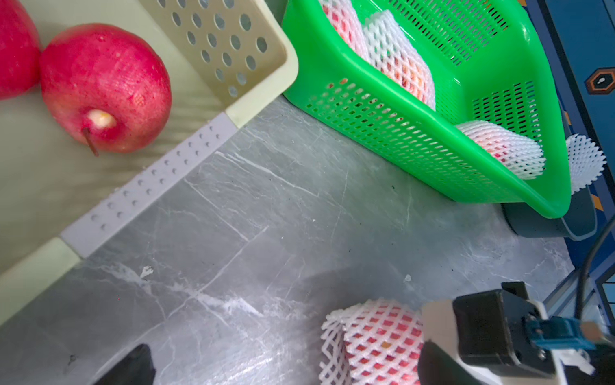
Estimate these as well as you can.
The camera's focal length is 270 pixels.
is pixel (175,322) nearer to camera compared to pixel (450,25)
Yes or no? yes
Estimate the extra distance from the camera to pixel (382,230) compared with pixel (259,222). 76 millimetres
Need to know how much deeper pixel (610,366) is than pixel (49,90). 42 millimetres
